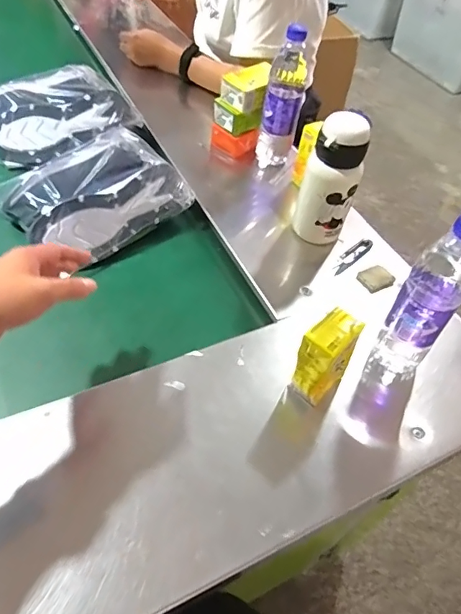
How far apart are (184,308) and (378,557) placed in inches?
33.04

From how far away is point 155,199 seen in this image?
2.492ft

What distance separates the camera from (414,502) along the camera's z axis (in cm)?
123.3

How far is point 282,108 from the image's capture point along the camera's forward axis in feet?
2.625

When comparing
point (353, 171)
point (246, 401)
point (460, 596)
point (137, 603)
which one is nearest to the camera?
point (137, 603)

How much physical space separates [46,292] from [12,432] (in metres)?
0.196

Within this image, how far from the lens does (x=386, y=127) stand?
2.525m

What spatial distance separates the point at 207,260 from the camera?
2.508 feet

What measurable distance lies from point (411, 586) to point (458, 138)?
209.5cm

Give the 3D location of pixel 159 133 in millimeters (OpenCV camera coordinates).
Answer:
(-170, -418, 1151)

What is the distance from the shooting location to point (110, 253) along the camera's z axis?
2.400ft

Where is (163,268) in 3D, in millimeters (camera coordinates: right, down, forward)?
(-103, -60, 738)

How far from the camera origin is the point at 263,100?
0.824m

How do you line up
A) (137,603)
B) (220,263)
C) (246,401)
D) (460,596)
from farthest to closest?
(460,596), (220,263), (246,401), (137,603)

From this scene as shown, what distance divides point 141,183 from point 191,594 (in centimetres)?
55.1

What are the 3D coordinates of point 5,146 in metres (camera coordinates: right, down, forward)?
(-0.400, -0.285, 0.847)

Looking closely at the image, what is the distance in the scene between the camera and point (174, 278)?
0.733 meters

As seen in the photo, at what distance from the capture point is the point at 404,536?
1.184 metres

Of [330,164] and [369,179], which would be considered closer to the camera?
[330,164]

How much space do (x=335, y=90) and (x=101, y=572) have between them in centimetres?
163.4

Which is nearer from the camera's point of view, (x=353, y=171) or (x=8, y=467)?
(x=8, y=467)

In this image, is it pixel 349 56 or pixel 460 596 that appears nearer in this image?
pixel 460 596

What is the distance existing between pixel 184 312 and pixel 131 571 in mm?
348
